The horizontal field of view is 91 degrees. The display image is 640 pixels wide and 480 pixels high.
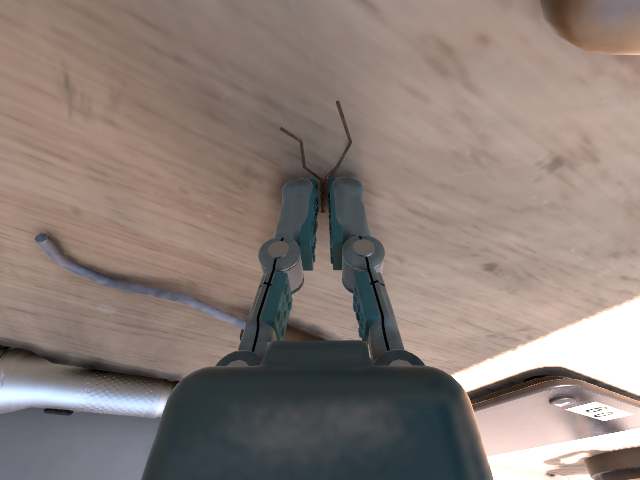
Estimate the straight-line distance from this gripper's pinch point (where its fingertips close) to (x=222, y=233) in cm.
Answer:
5.3

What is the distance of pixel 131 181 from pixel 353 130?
0.089 m

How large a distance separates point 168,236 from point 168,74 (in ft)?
0.246

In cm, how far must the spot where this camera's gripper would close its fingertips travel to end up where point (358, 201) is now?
1.5

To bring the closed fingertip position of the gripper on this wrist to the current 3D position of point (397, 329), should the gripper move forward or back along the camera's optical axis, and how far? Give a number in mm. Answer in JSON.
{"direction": "back", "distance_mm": 39}

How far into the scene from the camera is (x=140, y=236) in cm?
14.8

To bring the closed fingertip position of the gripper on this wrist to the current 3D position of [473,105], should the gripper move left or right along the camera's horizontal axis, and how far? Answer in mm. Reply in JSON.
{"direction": "right", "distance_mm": 48}

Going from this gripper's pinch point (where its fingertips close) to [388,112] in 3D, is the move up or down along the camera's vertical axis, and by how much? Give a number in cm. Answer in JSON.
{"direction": "up", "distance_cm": 3.1}

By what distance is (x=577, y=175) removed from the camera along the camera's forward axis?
0.392ft

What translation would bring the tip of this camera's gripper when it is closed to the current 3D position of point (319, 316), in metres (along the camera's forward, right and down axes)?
(0.078, -0.001, 0.058)

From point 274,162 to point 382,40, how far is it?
53 mm

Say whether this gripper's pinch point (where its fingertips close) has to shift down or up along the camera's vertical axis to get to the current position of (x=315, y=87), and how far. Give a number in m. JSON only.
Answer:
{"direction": "up", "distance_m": 0.037}

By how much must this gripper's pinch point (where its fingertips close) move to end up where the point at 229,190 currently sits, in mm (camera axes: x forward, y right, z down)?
(8, -38, -9)

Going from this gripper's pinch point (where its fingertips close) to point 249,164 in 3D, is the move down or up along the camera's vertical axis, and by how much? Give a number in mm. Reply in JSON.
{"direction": "up", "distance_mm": 18}

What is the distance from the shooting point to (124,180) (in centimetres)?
12.5

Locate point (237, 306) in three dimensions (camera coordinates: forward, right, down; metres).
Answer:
(0.190, -0.050, 0.040)

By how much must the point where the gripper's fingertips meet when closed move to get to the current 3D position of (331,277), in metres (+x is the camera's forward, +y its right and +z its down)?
(0.048, 0.005, 0.030)

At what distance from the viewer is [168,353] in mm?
240

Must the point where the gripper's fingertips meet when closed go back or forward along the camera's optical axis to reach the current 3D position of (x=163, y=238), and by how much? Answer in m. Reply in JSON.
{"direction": "forward", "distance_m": 0.029}

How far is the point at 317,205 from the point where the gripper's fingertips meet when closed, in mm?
9
